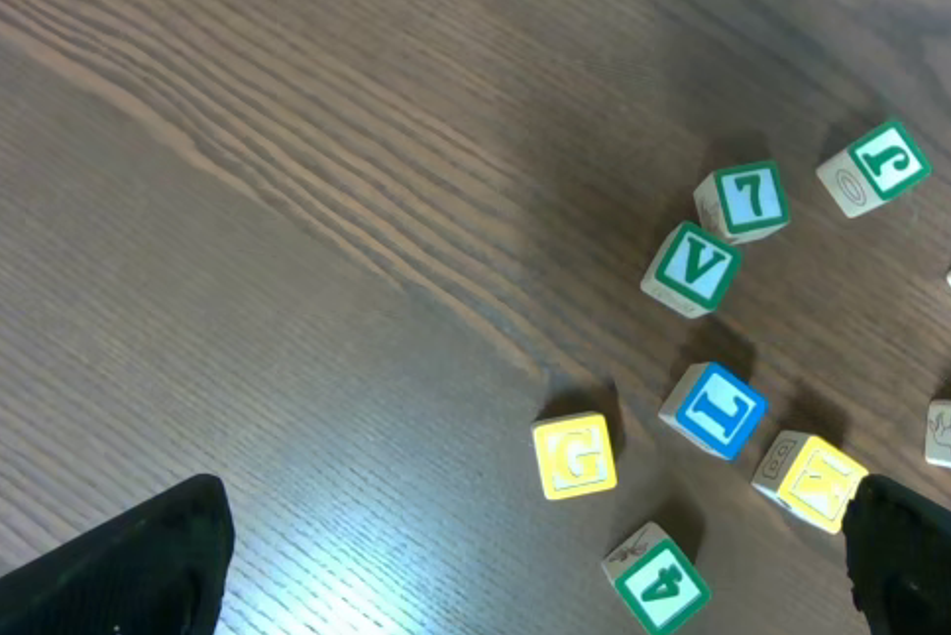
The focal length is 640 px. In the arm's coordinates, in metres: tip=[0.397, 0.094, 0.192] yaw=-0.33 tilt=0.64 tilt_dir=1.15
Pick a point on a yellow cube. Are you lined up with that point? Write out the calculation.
Yellow cube: at (570, 437)
Where the gripper would land if lowered straight down: (503, 438)
Offset right in the image ≈ 0.027 m
Offset up in the image ≈ 0.002 m
Image right, in the arm's axes = (cos(yaw), sin(yaw)) = (cos(-0.33), sin(-0.33)) = (0.946, -0.324)
Image up, in the arm's axes = (-sin(yaw), cos(yaw)) = (0.324, 0.946)
Move = offset right × image right + offset up × image up = 0.027 × (0.946, -0.324) + 0.002 × (0.324, 0.946) = (0.026, -0.007) m
Target = tip + move = (0.397, 0.094) + (0.026, -0.007) = (0.423, 0.087) m
Length of the move = √(0.026² + (-0.007)²) = 0.027 m
Lined up (within 0.02 m)? 0.027 ≥ 0.02, so no
